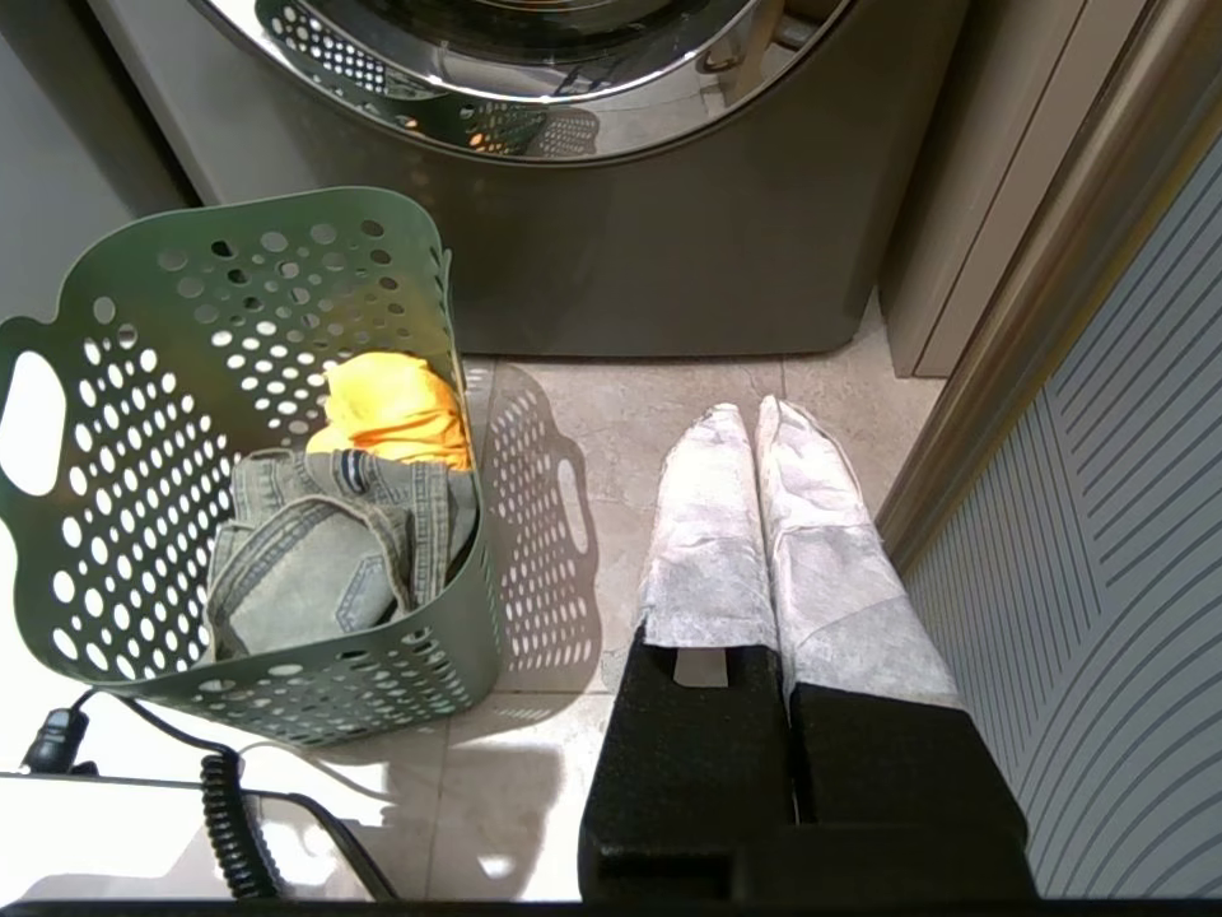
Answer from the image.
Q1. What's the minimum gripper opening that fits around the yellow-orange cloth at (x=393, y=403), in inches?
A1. My estimate is 4.8 inches.

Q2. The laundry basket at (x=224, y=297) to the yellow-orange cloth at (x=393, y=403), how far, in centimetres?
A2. It's about 16.4 centimetres.

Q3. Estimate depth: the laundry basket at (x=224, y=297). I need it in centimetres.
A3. Close to 69.9 centimetres.

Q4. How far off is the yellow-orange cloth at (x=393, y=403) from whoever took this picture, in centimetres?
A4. Somewhere near 75.8 centimetres.

